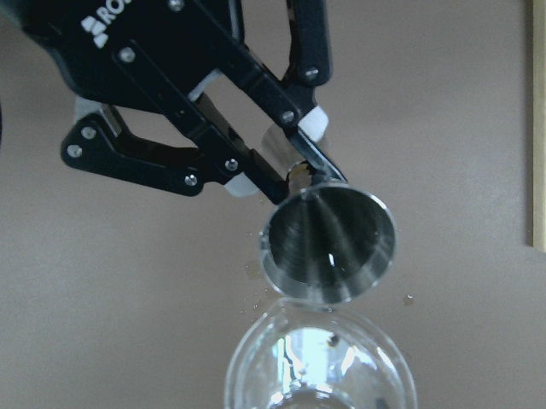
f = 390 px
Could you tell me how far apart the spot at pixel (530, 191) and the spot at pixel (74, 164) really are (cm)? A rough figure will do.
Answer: Close to 42cm.
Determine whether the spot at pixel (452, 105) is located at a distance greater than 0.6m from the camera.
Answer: No.
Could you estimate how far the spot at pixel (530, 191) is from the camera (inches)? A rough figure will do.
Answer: That's 16in.
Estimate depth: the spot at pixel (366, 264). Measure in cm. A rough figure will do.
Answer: Maybe 14cm.
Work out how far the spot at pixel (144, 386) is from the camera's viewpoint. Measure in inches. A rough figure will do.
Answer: Roughly 17in.
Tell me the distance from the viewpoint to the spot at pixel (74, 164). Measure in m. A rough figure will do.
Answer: Roughly 0.15m.
